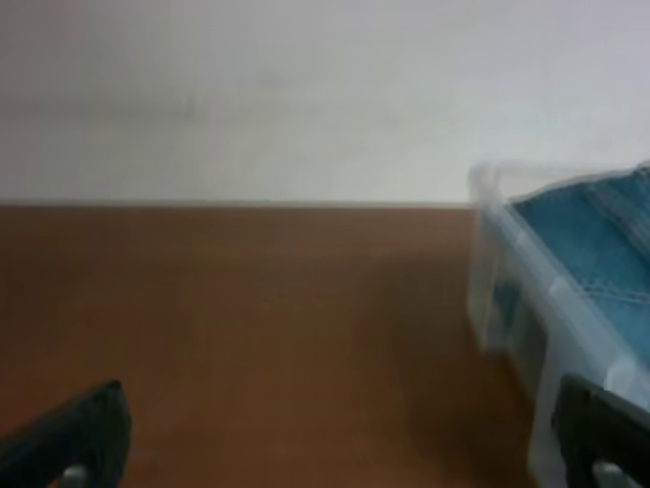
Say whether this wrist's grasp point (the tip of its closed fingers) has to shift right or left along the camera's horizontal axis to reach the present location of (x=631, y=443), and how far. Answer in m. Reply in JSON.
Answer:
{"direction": "right", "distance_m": 0.046}

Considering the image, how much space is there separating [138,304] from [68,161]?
1.023 ft

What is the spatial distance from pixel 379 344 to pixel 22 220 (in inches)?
19.67

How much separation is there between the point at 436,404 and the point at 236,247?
301mm

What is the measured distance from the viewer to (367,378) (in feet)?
1.117

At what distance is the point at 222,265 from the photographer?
0.490 metres

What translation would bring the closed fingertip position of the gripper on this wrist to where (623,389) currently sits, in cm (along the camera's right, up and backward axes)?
(11.2, -2.2, -6.7)

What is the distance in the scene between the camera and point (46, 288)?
44.9 centimetres

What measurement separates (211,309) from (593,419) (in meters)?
0.374

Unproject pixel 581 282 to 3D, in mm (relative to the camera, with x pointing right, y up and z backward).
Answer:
(147, -22, -244)

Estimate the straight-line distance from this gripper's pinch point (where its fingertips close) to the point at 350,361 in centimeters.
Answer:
27.1

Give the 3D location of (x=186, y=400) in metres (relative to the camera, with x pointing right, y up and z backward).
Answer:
(-0.100, -0.114, -0.323)

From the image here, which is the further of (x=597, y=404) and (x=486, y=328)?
(x=486, y=328)

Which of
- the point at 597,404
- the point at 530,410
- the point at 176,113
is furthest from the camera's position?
the point at 176,113

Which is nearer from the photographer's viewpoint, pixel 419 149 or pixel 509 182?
pixel 509 182

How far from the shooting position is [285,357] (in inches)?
14.26

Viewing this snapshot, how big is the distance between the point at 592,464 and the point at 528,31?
59.3cm

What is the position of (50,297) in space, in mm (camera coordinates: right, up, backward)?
(-265, -52, -435)

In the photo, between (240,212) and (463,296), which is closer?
(463,296)

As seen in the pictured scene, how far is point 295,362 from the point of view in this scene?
35.7 centimetres

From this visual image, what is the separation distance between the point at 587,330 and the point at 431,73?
45.7cm

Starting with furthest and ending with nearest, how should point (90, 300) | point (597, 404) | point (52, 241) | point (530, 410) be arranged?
point (52, 241), point (90, 300), point (530, 410), point (597, 404)

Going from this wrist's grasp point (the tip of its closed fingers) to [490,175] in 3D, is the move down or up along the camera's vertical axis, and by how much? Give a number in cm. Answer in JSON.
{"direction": "up", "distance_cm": 9.3}

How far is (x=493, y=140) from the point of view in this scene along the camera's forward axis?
0.607 metres

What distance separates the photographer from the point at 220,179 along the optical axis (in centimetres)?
63.2

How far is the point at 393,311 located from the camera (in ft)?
1.373

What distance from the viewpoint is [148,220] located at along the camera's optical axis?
1.928 feet
